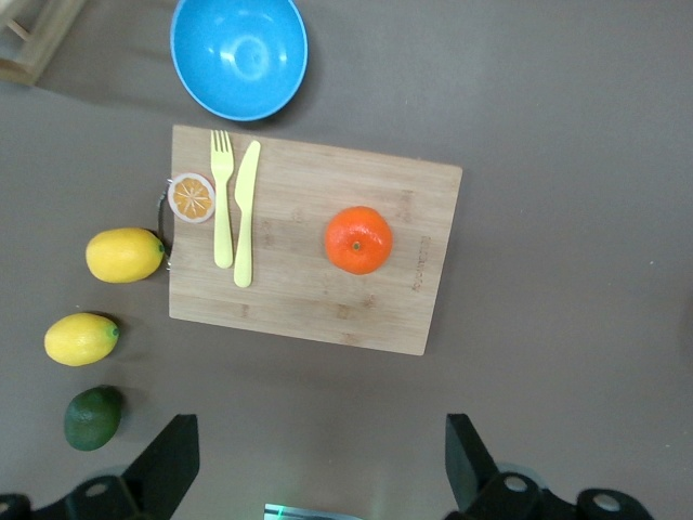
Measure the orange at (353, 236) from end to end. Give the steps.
Real size ~ 7.3 cm
Endpoints: (328, 224), (389, 255)
Size in the image = sqrt((389 - 328)**2 + (255 - 224)**2) = 68 px
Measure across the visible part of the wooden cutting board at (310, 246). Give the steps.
Real size ~ 23.5 cm
Endpoints: (296, 336), (326, 147)
Size in the image = sqrt((326 - 296)**2 + (336 - 147)**2) = 191 px
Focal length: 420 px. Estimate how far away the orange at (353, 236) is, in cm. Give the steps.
Distance = focal length * real size / size in the image = 420 * 7.3 / 68 = 45.1 cm
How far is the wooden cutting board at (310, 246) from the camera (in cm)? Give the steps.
Distance = focal length * real size / size in the image = 420 * 23.5 / 191 = 51.7 cm
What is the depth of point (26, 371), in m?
0.576
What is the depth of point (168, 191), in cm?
48.7
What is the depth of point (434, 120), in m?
0.468
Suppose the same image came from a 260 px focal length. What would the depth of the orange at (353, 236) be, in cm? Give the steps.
Distance = focal length * real size / size in the image = 260 * 7.3 / 68 = 27.9 cm
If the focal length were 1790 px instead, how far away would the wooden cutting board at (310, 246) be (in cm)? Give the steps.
Distance = focal length * real size / size in the image = 1790 * 23.5 / 191 = 220.2 cm
